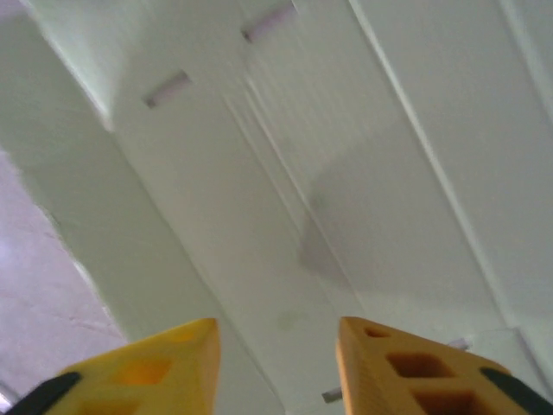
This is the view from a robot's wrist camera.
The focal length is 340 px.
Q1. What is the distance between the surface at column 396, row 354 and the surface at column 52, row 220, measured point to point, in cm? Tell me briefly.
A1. Looks like 15.0 cm.

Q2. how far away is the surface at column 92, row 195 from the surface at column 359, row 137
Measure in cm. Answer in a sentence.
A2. The distance is about 11.3 cm.

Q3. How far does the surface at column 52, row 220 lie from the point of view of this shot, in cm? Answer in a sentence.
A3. It's roughly 15.1 cm from the lens.

